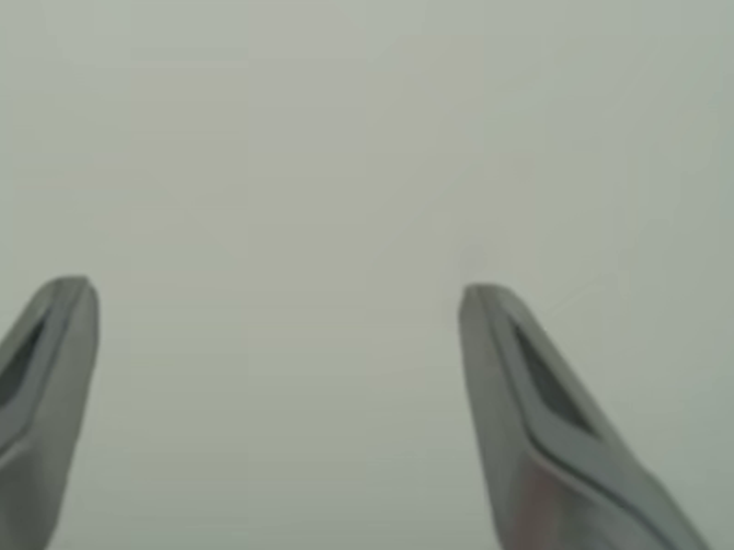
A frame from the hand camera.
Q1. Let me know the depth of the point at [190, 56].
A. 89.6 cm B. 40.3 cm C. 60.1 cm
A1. C

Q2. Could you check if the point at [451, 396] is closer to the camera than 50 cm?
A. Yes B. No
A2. B

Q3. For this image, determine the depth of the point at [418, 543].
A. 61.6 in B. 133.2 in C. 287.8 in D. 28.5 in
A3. D

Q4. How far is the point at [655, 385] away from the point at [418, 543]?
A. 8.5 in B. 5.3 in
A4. A

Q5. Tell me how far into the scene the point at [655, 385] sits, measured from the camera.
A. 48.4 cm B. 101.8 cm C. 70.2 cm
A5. C

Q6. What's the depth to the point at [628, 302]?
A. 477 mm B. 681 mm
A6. B

